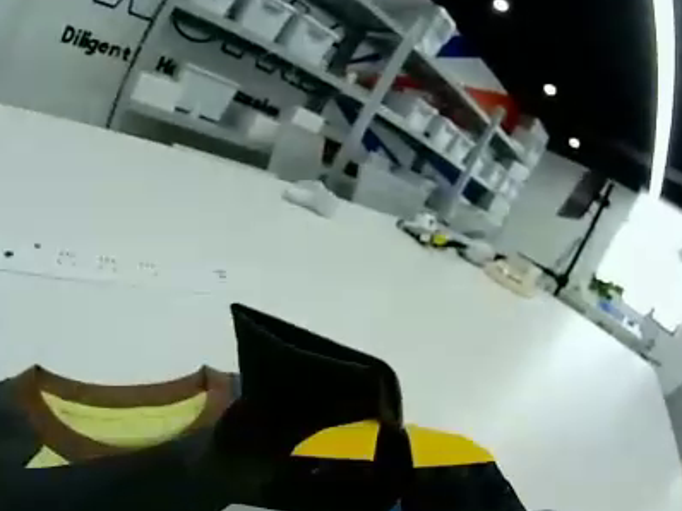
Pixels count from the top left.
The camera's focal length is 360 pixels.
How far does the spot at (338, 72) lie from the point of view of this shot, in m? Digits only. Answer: 2.69
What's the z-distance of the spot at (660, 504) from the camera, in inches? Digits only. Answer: 9
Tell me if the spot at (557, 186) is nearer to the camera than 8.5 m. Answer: yes
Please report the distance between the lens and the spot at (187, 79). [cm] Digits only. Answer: 178
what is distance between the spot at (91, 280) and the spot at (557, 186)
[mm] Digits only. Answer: 6012
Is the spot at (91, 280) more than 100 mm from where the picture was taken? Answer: yes
